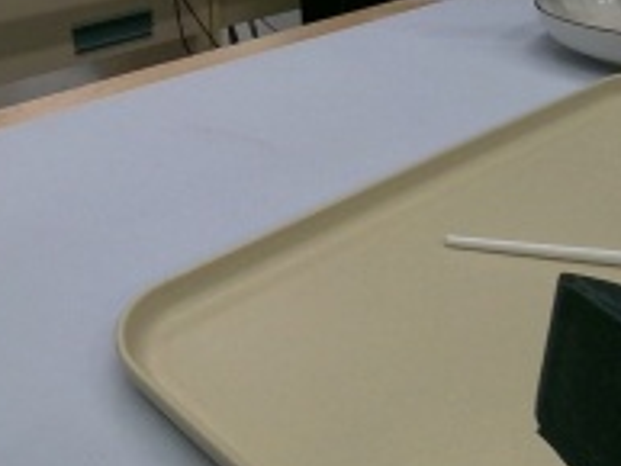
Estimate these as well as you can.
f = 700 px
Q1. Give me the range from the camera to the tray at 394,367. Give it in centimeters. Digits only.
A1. 23.0

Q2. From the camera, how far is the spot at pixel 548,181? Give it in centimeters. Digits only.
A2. 34.8

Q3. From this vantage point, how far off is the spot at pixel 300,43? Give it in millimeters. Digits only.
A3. 570

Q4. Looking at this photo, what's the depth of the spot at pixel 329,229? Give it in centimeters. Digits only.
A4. 29.7

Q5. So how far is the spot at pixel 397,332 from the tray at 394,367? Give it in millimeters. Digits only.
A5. 18

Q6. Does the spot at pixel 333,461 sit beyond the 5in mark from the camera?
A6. Yes.

